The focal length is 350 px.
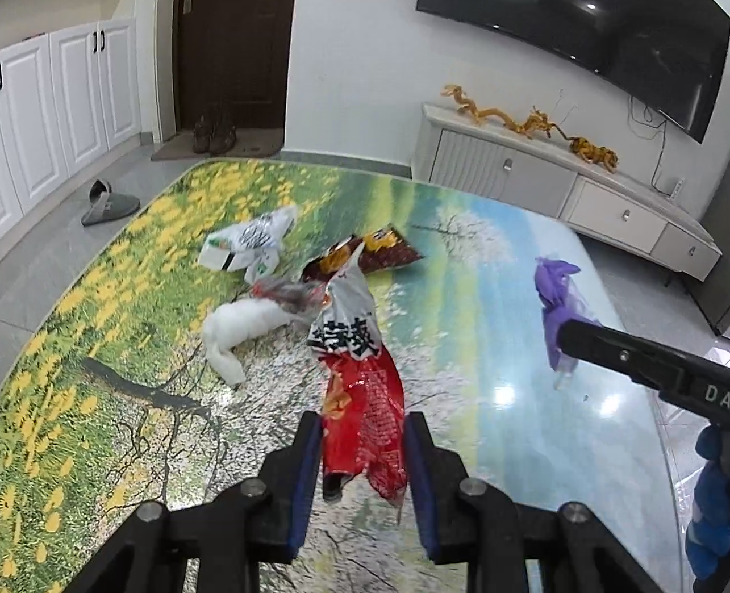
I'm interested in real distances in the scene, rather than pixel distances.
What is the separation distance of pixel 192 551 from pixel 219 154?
1986 millimetres

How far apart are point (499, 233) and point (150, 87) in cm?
231.8

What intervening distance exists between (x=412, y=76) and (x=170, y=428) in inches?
59.37

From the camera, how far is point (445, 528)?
0.063 metres

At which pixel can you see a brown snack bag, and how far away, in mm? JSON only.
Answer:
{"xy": [389, 249], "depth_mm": 302}

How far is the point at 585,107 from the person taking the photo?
1184 millimetres

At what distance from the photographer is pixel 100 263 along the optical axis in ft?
0.949

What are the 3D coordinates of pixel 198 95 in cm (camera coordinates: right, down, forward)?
(-110.3, -138.2, 187.5)

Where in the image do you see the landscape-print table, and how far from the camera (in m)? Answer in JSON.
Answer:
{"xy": [483, 300], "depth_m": 0.312}

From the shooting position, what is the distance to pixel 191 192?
1.327ft

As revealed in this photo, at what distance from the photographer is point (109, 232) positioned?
1.102 m

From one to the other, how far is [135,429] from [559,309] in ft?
0.877

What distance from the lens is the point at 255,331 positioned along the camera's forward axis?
0.742 feet

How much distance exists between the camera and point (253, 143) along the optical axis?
1811 mm

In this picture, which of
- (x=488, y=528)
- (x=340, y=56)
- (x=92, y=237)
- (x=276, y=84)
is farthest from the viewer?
(x=276, y=84)

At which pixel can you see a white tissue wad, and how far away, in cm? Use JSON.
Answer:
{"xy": [233, 339], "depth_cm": 22.0}

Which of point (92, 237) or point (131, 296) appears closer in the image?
point (131, 296)

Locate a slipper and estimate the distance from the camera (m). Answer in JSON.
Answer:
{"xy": [108, 206], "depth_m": 1.131}

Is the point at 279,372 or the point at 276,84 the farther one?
the point at 276,84

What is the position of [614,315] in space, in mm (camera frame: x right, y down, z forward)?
(291, 15, 331)

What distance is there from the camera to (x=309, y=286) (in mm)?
261
